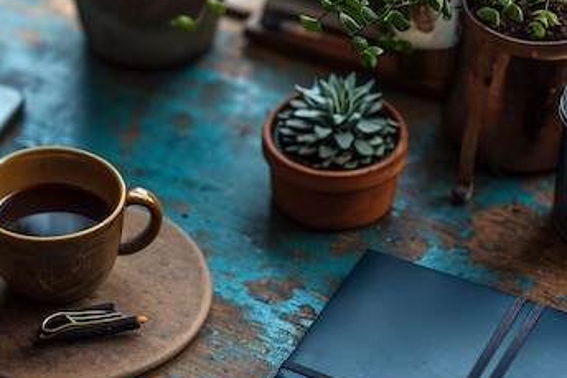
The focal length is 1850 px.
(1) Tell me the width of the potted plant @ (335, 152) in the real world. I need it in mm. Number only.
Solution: 90
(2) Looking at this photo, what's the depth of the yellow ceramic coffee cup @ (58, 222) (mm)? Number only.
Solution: 1030
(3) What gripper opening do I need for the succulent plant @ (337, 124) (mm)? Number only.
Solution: 71
